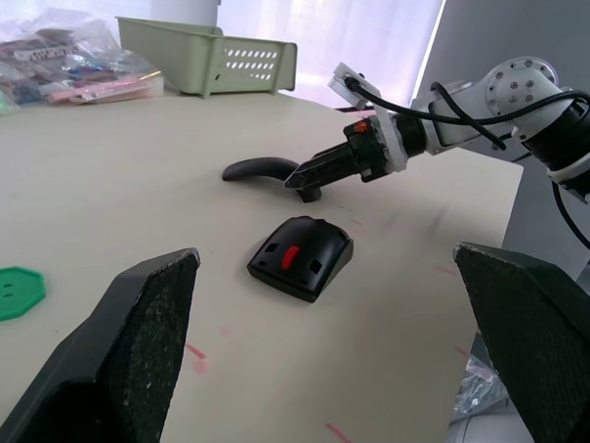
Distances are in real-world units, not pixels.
Let me check the distance from the spot at pixel (576, 130) to the spot at pixel (487, 333). Round it. -> 33 centimeters.
How far from the camera would you say the spot at pixel (576, 130) is? Round it. -> 33 centimeters.
Say the depth of the spot at pixel (192, 206). Round it. -> 36 centimeters.
